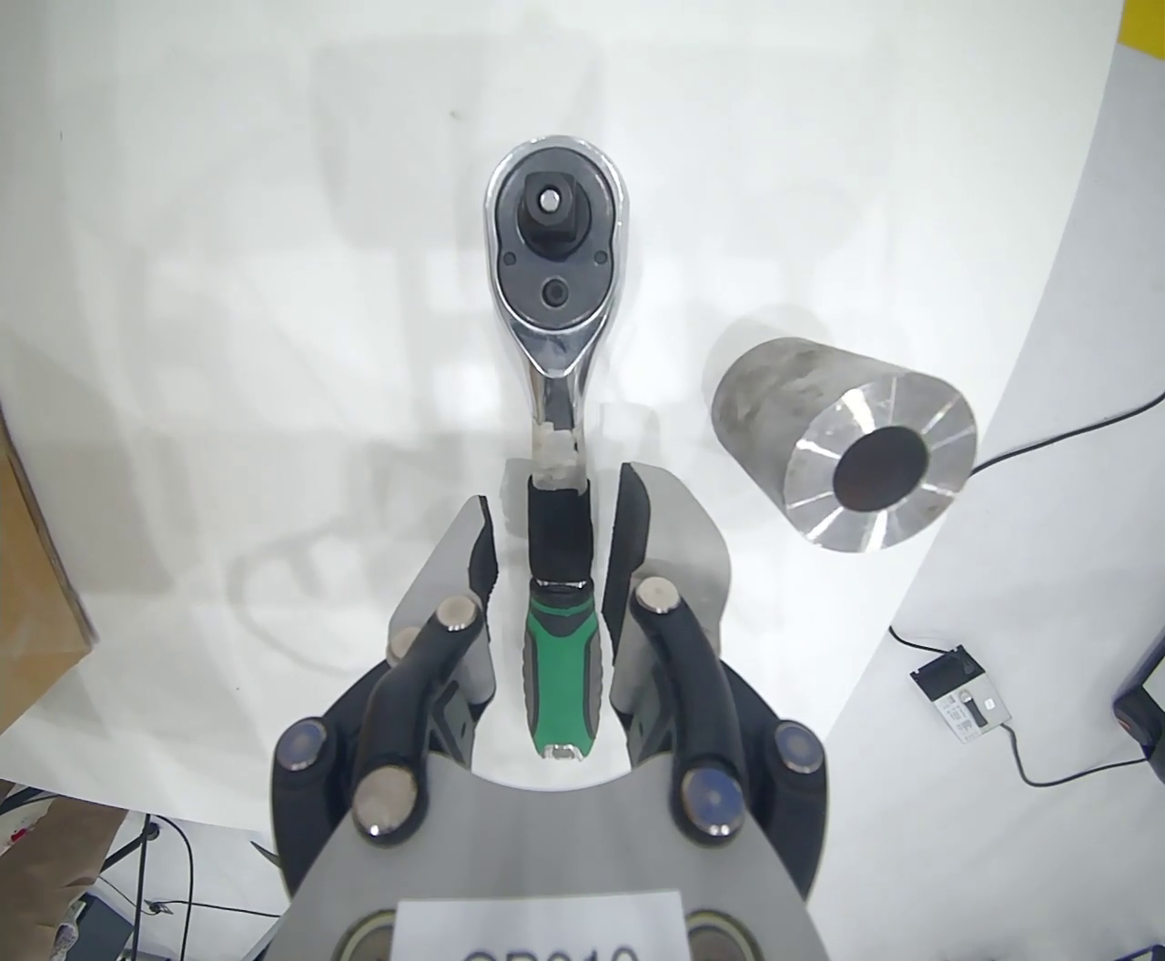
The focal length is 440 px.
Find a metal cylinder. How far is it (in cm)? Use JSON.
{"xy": [863, 449], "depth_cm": 8.8}
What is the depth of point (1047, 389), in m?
0.694
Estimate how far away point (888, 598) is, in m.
0.166
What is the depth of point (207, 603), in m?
0.173
